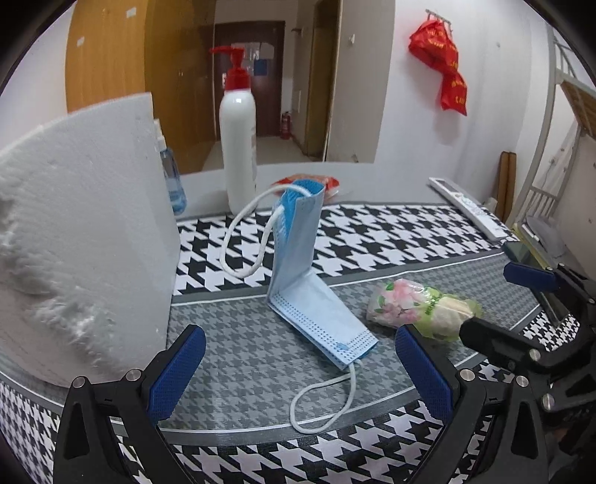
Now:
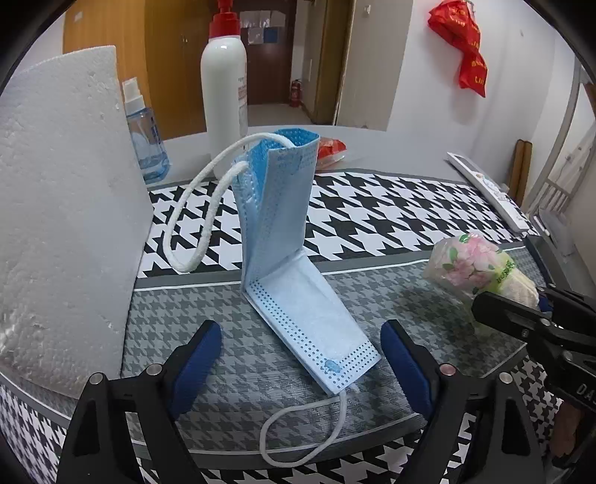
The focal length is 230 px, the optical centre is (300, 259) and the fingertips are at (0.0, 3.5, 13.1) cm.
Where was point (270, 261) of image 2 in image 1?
[288, 278]
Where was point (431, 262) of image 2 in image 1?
[414, 273]
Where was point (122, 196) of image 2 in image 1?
[163, 226]
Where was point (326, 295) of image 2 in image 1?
[332, 300]
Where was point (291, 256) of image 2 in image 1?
[302, 274]
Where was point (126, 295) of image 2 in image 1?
[166, 309]
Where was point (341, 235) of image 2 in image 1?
[339, 257]
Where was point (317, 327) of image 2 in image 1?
[328, 321]
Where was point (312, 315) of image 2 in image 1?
[323, 314]
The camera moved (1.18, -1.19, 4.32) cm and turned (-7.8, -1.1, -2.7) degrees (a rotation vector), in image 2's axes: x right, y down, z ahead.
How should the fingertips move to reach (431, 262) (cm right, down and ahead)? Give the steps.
In image 1: (414, 273)
Lens distortion: too large to triangulate
Estimated depth ≈ 11.2 cm
Right of the camera ≈ 7.3 cm
Down from the camera ≈ 0.2 cm
Offset = (right, down, depth) − fingertips = (7.3, 0.2, 11.2) − (0.0, 3.5, 13.1) = (7.3, -3.3, -1.9) cm
Between the fingers? no
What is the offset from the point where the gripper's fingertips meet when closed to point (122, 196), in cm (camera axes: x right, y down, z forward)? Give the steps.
In image 1: (163, 226)
Lens distortion: too large to triangulate
Estimated depth ≈ 11.9 cm
Right of the camera ≈ -12.2 cm
Down from the camera ≈ -4.3 cm
Offset = (right, down, depth) − fingertips = (-12.2, -4.3, 11.9) − (0.0, 3.5, 13.1) = (-12.2, -7.8, -1.2) cm
Between the fingers? no
